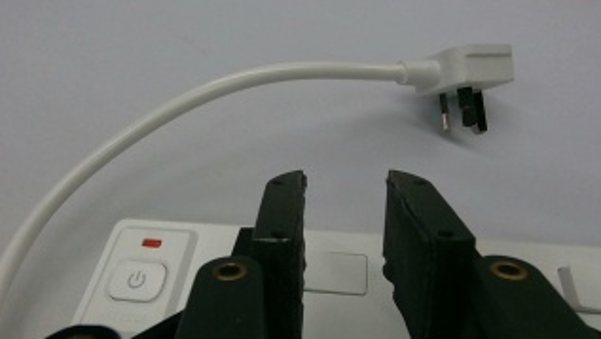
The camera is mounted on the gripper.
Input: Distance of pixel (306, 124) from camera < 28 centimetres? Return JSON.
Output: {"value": true}
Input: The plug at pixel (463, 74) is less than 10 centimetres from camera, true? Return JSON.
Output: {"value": false}
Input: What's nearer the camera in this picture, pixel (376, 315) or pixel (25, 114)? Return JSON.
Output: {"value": "pixel (376, 315)"}
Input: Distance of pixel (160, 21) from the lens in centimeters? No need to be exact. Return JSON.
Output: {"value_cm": 28}
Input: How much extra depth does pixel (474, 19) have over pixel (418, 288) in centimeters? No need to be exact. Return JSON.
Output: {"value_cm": 17}
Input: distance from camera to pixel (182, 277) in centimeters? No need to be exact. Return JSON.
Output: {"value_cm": 13}
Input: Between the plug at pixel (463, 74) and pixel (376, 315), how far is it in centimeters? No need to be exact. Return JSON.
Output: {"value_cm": 11}
